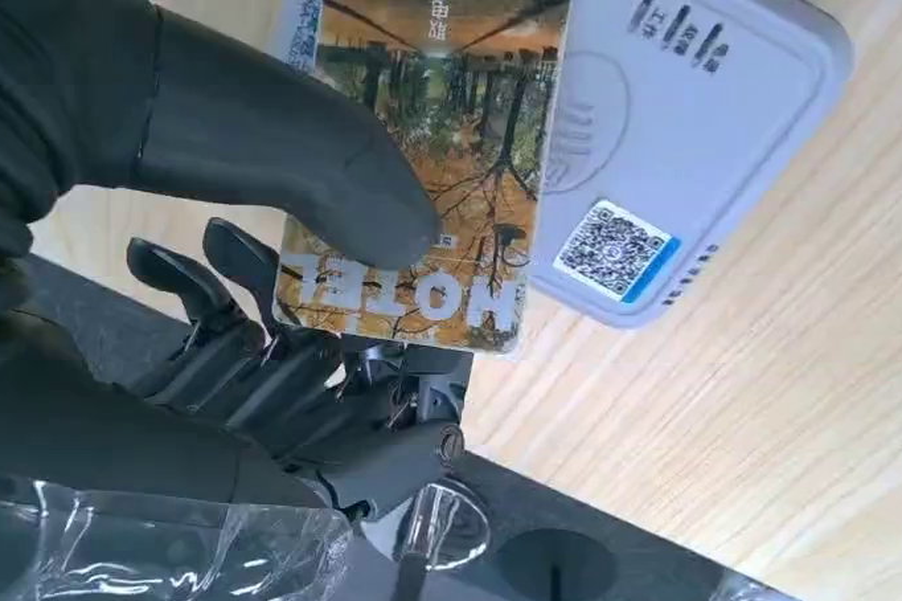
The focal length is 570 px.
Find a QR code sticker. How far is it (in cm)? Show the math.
Location: (611, 250)
Edge pixels: (574, 230), (655, 275)
Size in the image = √((655 - 574)² + (275 - 230)²) = 93 px
Actual size ≈ 2.5 cm
Distance from the camera = focal length × actual size / size in the image = 570 × 2.5 / 93 = 15.3 cm
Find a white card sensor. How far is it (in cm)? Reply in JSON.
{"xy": [679, 159], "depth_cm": 13.5}
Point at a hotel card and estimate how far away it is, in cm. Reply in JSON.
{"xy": [442, 159], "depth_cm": 12.6}
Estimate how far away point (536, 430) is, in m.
0.226
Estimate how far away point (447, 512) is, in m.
1.361
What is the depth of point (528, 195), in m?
0.125
